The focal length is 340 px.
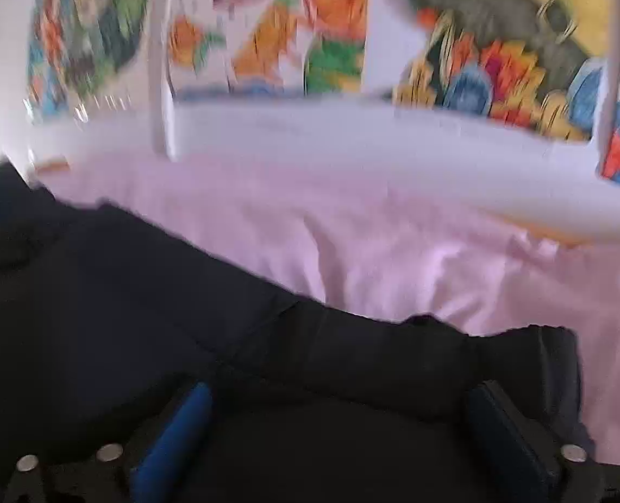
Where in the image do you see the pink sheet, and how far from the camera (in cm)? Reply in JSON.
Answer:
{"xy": [456, 258], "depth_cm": 23.5}

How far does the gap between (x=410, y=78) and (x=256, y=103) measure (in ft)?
0.600

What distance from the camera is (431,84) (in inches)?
11.92

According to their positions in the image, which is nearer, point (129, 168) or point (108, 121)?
point (129, 168)

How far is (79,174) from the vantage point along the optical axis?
30.6cm

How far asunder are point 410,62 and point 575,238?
0.260 m

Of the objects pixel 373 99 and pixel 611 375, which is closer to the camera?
pixel 611 375

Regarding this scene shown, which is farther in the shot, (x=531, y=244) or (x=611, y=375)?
(x=531, y=244)

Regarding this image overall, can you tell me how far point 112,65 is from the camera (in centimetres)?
42.0

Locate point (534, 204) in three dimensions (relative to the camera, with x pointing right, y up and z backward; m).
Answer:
(0.248, 0.060, -0.308)

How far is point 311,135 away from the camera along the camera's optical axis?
0.375 meters

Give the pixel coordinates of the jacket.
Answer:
(103, 301)

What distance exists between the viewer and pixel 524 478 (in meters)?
0.056

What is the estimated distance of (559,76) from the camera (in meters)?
0.238

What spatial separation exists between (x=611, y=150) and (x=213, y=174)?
0.435 meters

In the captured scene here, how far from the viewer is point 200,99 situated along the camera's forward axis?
1.299 feet

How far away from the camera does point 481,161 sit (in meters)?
0.317

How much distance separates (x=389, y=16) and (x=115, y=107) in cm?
44.4

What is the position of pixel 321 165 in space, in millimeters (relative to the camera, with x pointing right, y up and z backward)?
(13, 103, -387)
